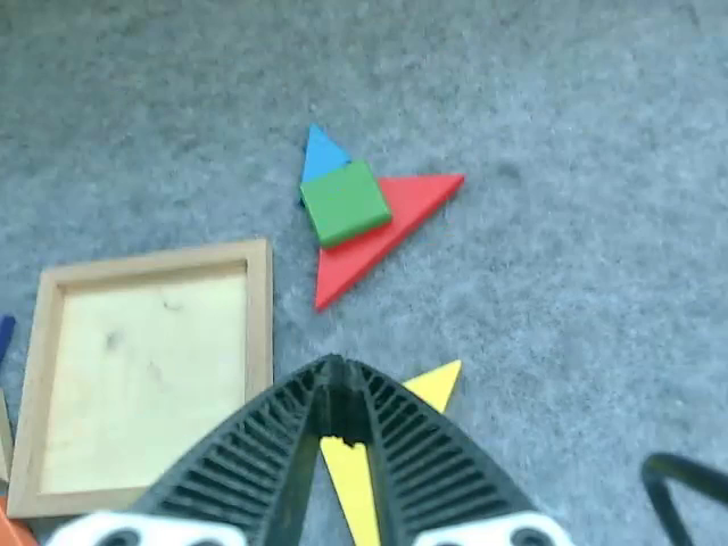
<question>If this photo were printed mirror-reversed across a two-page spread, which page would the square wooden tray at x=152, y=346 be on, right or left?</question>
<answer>right</answer>
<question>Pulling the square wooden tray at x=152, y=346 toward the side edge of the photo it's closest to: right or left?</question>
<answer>left</answer>
